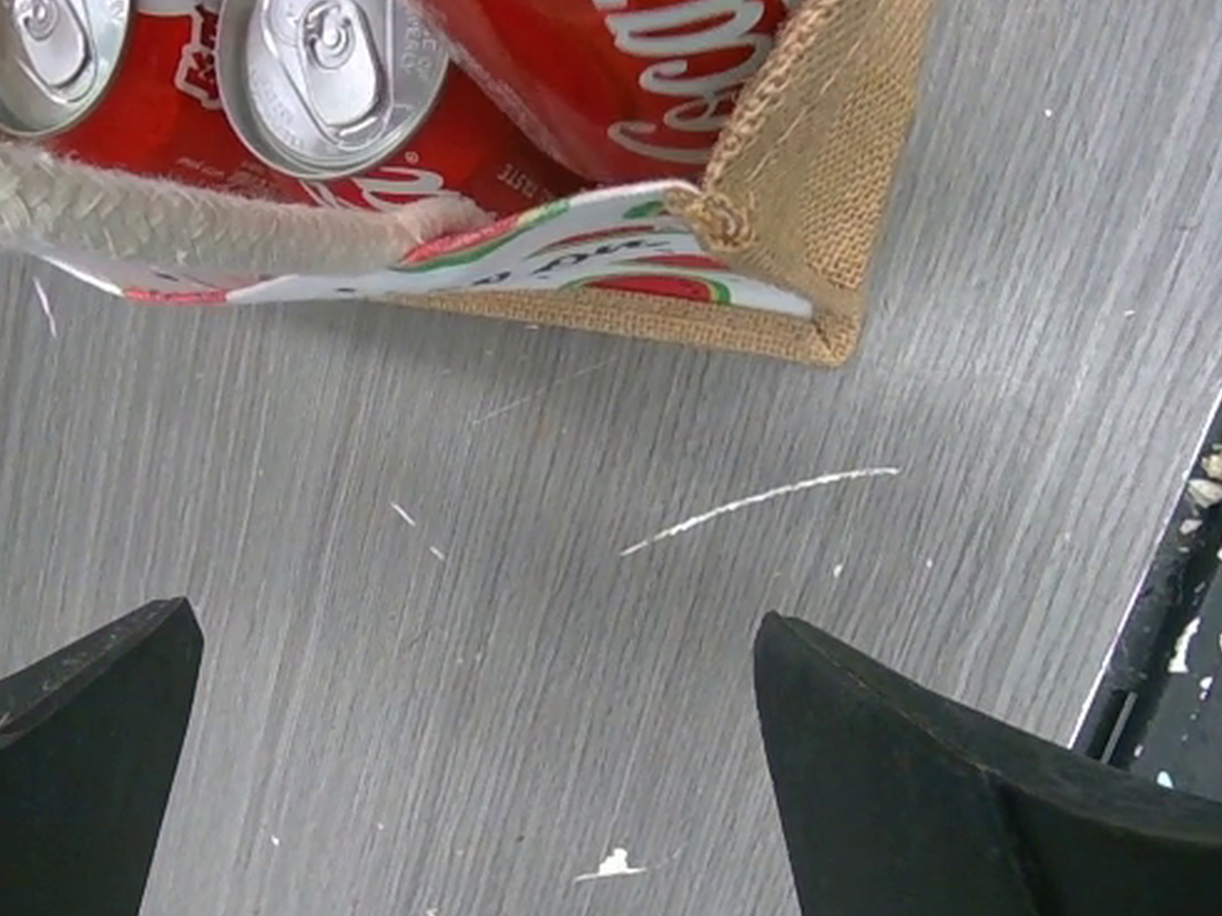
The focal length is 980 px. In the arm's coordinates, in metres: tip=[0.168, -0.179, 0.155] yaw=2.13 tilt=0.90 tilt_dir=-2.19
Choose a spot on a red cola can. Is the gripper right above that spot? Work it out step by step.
Red cola can: at (618, 36)
Going straight down, the gripper lands at: (694, 543)
Offset right in the image: about 0.023 m (as if seen from straight overhead; perspective puts the point's pixel left of the landing spot)
Offset up in the image: about 0.081 m
Image right, in the arm's axes = (cos(yaw), sin(yaw)) = (cos(2.13), sin(2.13)) = (-0.531, 0.848)
Image up, in the arm's axes = (-sin(yaw), cos(yaw)) = (-0.848, -0.531)
Move = offset right * image right + offset up * image up = 0.023 * (-0.531, 0.848) + 0.081 * (-0.848, -0.531) = (-0.081, -0.024) m
New position = tip + move = (0.168, -0.179) + (-0.081, -0.024) = (0.087, -0.203) m
Length of the move = sqrt((-0.081)^2 + (-0.024)^2) = 0.084 m
Lined up (within 0.02 m)? 0.084 >= 0.02, so no
